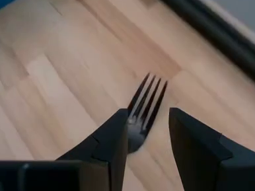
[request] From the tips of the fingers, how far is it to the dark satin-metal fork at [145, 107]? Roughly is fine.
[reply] 8 cm.
